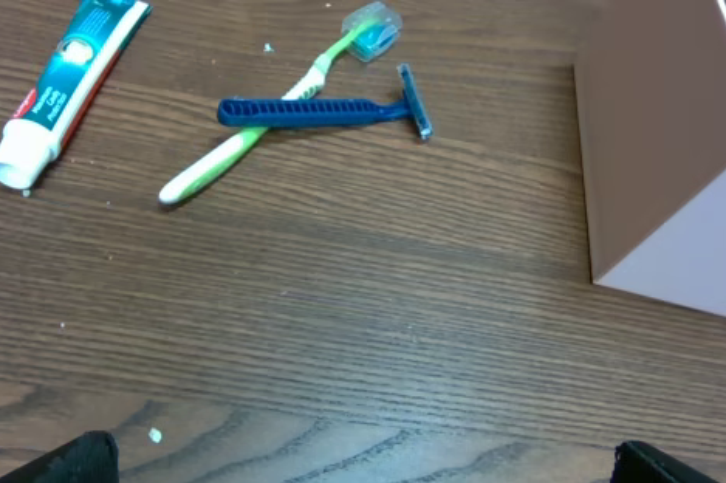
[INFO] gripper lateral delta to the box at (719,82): 14.0 cm right
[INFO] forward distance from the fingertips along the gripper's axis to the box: 14.2 cm
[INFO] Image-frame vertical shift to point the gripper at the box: up
